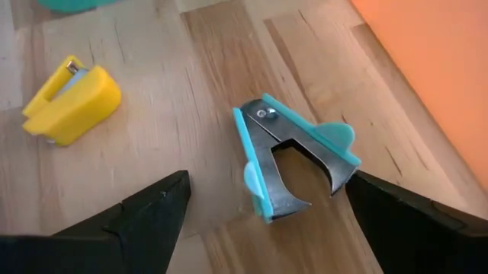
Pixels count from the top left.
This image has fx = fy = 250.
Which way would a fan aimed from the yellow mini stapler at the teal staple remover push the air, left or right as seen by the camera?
Right

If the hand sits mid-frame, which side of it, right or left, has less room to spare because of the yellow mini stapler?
Left

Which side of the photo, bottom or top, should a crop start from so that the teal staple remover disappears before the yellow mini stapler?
Bottom

